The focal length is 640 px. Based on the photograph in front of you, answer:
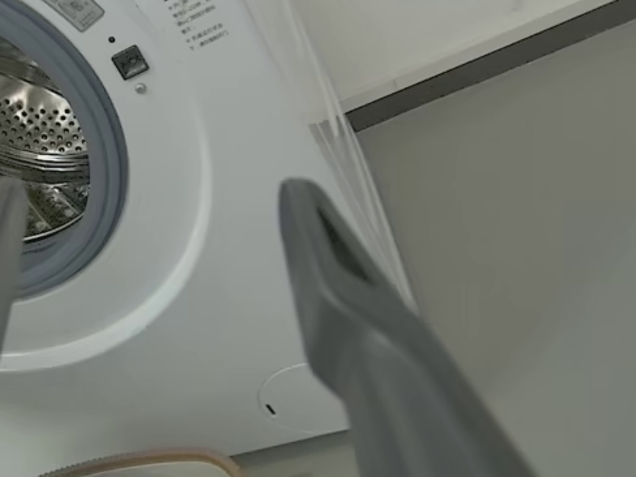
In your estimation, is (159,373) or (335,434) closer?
(159,373)

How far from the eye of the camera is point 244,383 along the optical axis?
2.179 ft

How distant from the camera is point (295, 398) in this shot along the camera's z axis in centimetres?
68.2

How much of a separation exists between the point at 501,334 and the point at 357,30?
20.94 inches

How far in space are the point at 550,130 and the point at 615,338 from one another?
36.2 centimetres

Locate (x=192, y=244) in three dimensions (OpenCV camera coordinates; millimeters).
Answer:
(-108, 6, 560)

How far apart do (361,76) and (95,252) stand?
67.7 centimetres

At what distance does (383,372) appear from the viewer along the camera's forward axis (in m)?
0.08

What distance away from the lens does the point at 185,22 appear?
42.2 centimetres

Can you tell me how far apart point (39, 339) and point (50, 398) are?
0.07m

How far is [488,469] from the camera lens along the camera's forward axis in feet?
0.24

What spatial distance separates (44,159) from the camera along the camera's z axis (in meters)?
0.94

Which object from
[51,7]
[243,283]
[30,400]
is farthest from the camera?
[30,400]

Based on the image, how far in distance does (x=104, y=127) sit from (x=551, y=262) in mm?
561

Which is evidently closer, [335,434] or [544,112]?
[335,434]

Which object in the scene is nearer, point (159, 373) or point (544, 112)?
point (159, 373)

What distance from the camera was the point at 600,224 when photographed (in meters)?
0.85

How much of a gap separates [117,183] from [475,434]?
0.49 meters

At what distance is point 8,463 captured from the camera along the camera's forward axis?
73.2cm

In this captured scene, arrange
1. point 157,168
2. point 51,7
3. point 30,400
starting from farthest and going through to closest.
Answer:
point 30,400 > point 157,168 > point 51,7

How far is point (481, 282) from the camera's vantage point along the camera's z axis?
0.85 m

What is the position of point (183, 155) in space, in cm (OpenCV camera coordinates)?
(-10.7, -6.6, 51.0)

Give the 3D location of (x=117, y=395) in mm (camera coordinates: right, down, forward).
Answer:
(-206, 165, 662)
